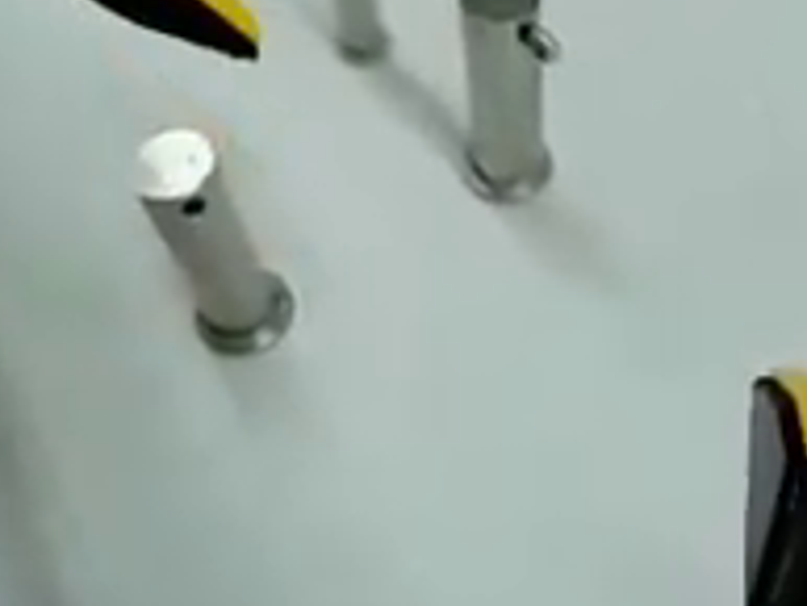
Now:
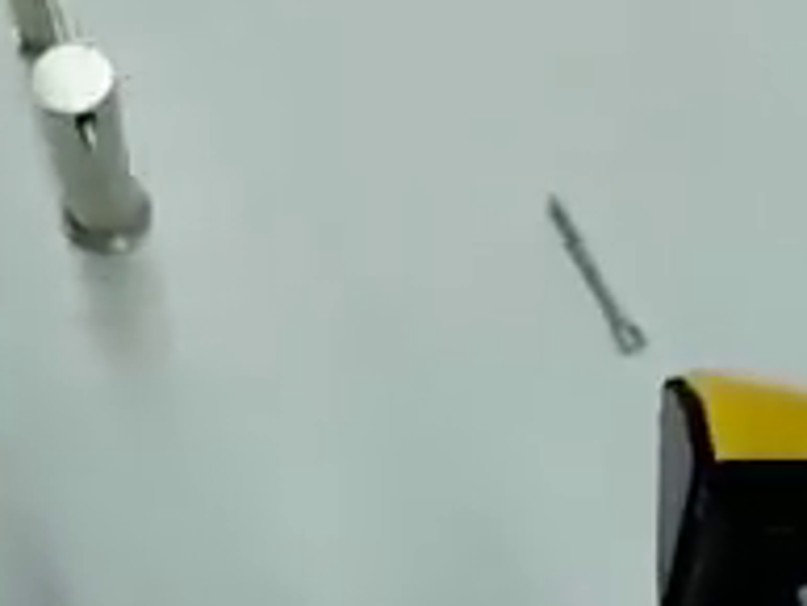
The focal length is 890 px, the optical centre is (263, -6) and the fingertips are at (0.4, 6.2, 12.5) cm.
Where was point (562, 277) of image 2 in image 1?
out of view
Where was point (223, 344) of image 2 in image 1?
[661, 241]
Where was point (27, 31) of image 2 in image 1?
[354, 41]
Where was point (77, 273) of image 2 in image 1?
[501, 226]
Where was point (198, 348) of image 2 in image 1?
[641, 251]
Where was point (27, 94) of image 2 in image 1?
[384, 87]
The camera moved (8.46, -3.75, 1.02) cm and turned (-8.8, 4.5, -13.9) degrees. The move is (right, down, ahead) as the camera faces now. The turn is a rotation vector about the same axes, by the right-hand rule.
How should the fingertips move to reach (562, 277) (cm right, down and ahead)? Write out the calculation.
In image 1: out of view, so can't triangulate
Depth by eye ≈ 23.0 cm
Right of the camera ≈ 8.3 cm
Down from the camera ≈ 7.9 cm
Offset = (right, down, depth) - fingertips = (8.3, 7.9, 23.0) - (0.4, 6.2, 12.5) = (7.9, 1.7, 10.5) cm
Would closing now pinch that exact spot? no
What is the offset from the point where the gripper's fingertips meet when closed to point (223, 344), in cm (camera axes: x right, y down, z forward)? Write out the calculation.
In image 1: (661, 241)
Lens distortion: too large to triangulate
Depth by eye ≈ 21.7 cm
Right of the camera ≈ -1.0 cm
Down from the camera ≈ 9.0 cm
Offset = (right, down, depth) - fingertips = (-1.0, 9.0, 21.7) - (0.4, 6.2, 12.5) = (-1.4, 2.8, 9.2) cm
Would closing now pinch that exact spot? no
